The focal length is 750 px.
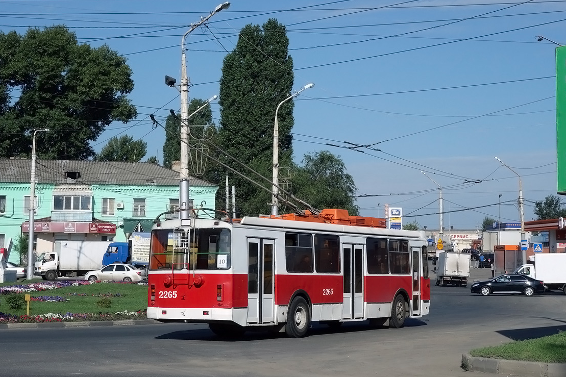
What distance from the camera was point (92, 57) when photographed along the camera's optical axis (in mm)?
66993

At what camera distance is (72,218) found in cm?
6319

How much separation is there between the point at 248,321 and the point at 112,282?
29672 mm

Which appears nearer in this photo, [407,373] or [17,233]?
[407,373]

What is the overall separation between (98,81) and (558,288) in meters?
41.9

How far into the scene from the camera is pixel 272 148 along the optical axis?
66.7m

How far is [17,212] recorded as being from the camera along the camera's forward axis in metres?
62.9

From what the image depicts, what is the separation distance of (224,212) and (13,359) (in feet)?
18.3

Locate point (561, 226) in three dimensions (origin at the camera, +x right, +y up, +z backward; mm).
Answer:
(22167, -3010, -60263)

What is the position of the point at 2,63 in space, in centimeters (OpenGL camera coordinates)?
(-2437, 1090, -6533)

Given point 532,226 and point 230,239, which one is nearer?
point 230,239

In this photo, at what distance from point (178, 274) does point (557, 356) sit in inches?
326

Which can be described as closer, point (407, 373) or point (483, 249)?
point (407, 373)

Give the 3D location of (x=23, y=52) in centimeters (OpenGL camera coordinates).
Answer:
(-2230, 1172, -6471)

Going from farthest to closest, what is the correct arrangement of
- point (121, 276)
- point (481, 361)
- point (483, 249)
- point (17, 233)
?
point (483, 249) > point (17, 233) > point (121, 276) > point (481, 361)

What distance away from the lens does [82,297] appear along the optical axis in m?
29.7

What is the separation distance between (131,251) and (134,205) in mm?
9902

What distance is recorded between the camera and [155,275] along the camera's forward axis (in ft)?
55.6

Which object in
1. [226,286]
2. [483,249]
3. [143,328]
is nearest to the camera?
[226,286]

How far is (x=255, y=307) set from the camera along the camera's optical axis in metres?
16.7

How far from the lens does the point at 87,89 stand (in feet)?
217

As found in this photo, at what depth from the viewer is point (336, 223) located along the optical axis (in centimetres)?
2009

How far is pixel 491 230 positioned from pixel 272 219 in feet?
212
